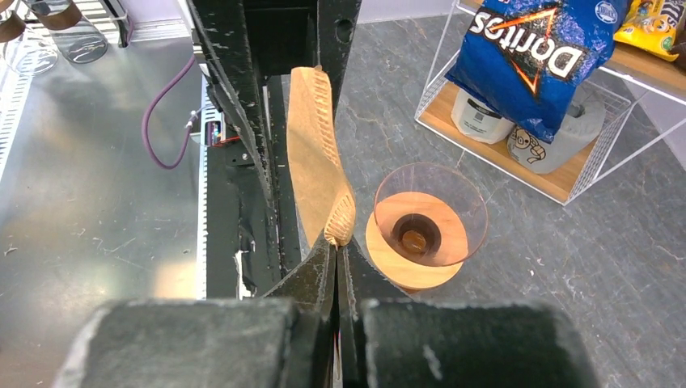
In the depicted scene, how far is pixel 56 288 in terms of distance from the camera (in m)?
0.517

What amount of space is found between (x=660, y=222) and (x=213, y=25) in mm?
744

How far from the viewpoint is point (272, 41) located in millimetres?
178

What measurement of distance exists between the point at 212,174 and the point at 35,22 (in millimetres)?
503

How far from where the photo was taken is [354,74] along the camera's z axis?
2.356 feet

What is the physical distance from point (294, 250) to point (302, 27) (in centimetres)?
42.3

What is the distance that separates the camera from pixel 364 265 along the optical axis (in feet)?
0.334

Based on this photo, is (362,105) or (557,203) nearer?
(557,203)

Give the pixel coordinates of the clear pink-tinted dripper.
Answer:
(431,214)

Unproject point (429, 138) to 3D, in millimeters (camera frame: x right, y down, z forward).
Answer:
(163, -105, 649)

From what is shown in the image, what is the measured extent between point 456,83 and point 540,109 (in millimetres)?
129

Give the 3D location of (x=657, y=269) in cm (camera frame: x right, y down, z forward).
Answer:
(49.8, 11.8, 54.5)

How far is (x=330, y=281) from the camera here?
90 millimetres

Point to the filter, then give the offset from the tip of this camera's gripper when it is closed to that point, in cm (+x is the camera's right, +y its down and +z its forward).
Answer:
(311, 153), offset (-1.0, -3.4, -0.9)

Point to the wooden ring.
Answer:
[396,271]

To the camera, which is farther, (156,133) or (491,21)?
(156,133)

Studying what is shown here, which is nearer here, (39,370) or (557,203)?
(39,370)

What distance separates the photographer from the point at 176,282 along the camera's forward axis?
0.522 meters

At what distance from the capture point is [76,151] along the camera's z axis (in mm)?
625

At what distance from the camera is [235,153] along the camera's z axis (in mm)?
620
